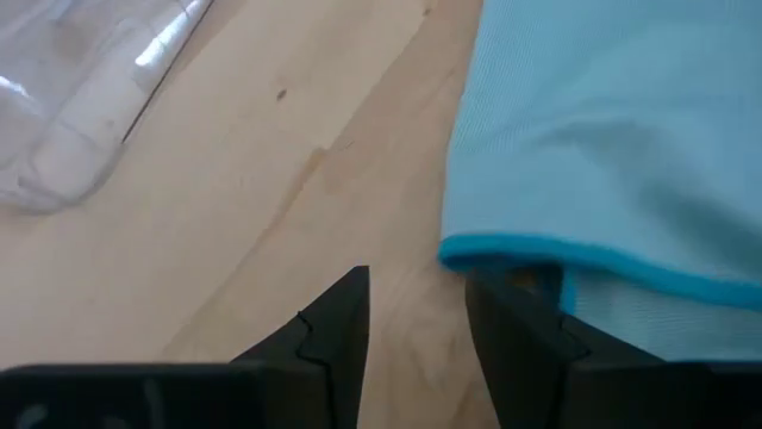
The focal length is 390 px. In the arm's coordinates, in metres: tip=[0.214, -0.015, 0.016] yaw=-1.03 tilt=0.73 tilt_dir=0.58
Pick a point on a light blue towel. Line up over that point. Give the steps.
Light blue towel: pixel (604, 159)
Spot straight below the gripper: (415, 306)
Gap right in the image ≈ 0.073 m
Gap up in the image ≈ 0.052 m
Image right, in the arm's axes = (cos(yaw), sin(yaw)) = (cos(-1.03), sin(-1.03)) = (0.515, -0.857)
Image up, in the arm's axes = (-sin(yaw), cos(yaw)) = (0.857, 0.515)
Move = gap right × image right + gap up × image up = 0.073 × (0.515, -0.857) + 0.052 × (0.857, 0.515) = (0.082, -0.036) m
Goal = tip + move = (0.214, -0.015) + (0.082, -0.036) = (0.296, -0.051) m
Distance to move = √(0.082² + (-0.036)²) = 0.090 m
Lined up before the move (within 0.02 m)? 0.090 ≥ 0.02, so no
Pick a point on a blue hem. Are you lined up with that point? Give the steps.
Blue hem: pixel (474, 250)
Spot straight below the gripper: (415, 306)
Gap right in the image ≈ 0.020 m
Gap up in the image ≈ 0.016 m
Image right, in the arm's axes = (cos(yaw), sin(yaw)) = (cos(-1.03), sin(-1.03)) = (0.515, -0.857)
Image up, in the arm's axes = (-sin(yaw), cos(yaw)) = (0.857, 0.515)
Move = gap right × image right + gap up × image up = 0.020 × (0.515, -0.857) + 0.016 × (0.857, 0.515) = (0.024, -0.009) m
Goal = tip + move = (0.214, -0.015) + (0.024, -0.009) = (0.238, -0.024) m
Distance to move = √(0.024² + (-0.009)²) = 0.026 m
Lined up (within 0.02 m)? 0.026 ≥ 0.02, so no
